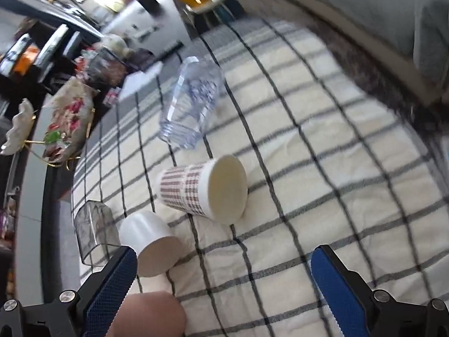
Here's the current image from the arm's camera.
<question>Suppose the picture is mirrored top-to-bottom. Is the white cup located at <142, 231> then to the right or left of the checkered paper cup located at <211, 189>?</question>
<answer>left</answer>
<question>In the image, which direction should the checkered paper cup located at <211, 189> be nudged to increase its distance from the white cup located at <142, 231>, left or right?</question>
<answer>right</answer>
